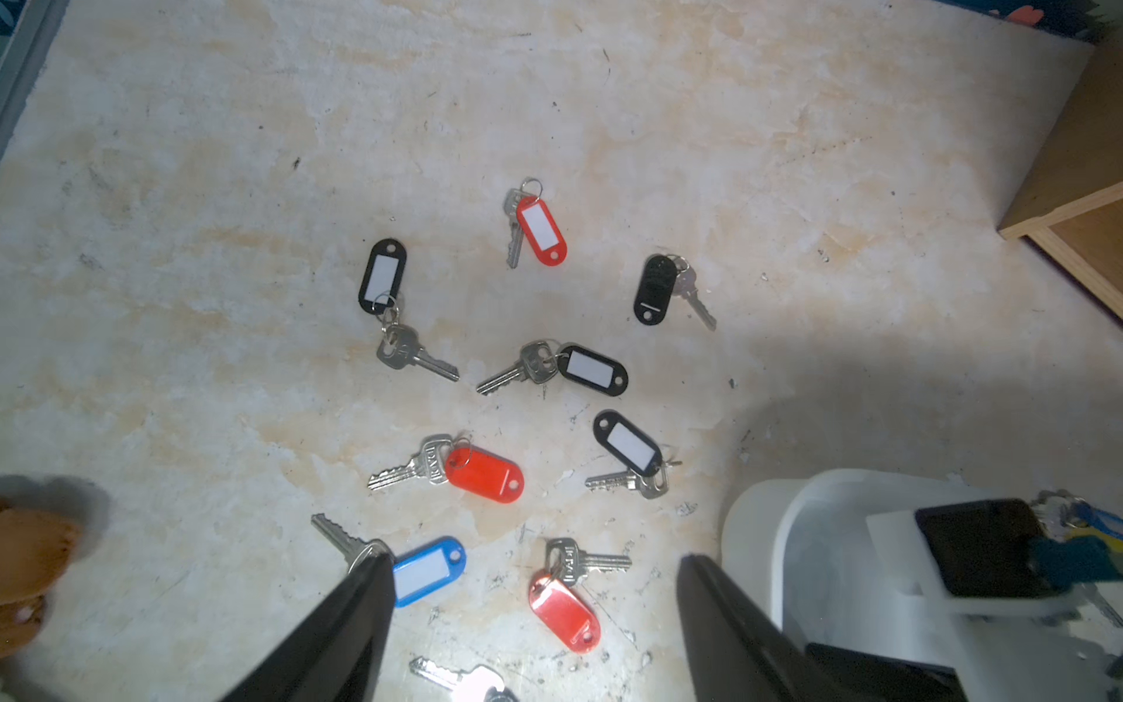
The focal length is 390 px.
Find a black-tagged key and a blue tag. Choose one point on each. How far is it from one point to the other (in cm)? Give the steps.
Black-tagged key: pixel (590, 369), depth ≈ 25.5 cm
Blue tag: pixel (430, 566), depth ≈ 22.2 cm
Gap across the image ≈ 13.9 cm
Depth gap = 25.5 − 22.2 = 3.3 cm
Total distance = √(gap across the image² + depth gap²) = √(13.9² + 3.3²) = 14.3 cm
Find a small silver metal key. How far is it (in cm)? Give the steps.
Location: (536, 367)
Edge pixels: (478, 392), (553, 354)
Apparent size = √((553 − 478)² + (392 − 354)²) = 84 px
Physical size ≈ 5.3 cm
Depth = focal length × physical size / apparent size = 390 × 5.3 / 84 = 24.6 cm
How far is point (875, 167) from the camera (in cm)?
32.1
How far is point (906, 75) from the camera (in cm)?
34.5
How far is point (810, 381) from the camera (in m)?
0.28
